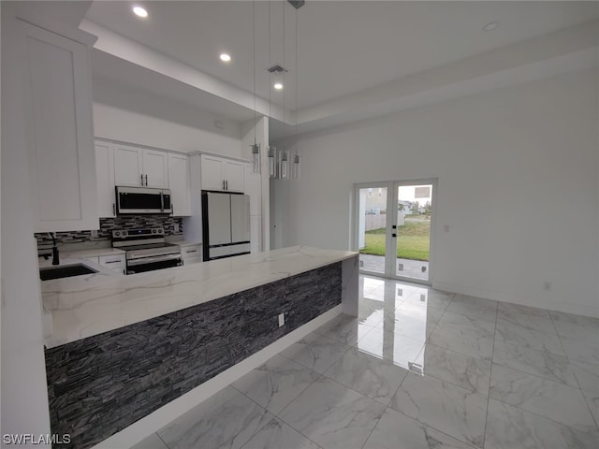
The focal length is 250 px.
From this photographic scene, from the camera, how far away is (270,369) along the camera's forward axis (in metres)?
2.22

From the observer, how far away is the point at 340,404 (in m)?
1.83

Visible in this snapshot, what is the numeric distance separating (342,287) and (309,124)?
348 cm

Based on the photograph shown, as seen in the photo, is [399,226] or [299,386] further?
[399,226]

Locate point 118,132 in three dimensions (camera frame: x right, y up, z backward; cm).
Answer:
(-263, 134, -365)

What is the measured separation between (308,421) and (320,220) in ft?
14.2

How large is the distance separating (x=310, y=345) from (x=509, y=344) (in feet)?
6.82

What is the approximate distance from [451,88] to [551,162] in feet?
5.50

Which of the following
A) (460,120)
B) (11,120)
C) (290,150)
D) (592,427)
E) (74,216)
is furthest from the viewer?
(290,150)

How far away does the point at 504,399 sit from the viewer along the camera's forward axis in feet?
6.15

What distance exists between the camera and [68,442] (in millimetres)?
1233

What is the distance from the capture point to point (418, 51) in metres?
3.24

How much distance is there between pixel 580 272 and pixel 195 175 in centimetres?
567

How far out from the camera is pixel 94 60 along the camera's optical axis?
301 centimetres

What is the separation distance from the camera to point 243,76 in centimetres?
385

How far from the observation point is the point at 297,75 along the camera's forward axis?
12.5ft

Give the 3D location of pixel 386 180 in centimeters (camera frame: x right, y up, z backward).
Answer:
(166, 85, -482)

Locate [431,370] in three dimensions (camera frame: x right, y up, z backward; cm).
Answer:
(116, -129, -221)

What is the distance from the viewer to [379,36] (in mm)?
2947

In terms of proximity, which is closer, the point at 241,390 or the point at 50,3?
the point at 50,3

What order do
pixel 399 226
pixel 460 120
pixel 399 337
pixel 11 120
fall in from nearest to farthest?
pixel 11 120
pixel 399 337
pixel 460 120
pixel 399 226

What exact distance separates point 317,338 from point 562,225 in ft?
11.9

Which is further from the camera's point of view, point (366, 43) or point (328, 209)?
point (328, 209)
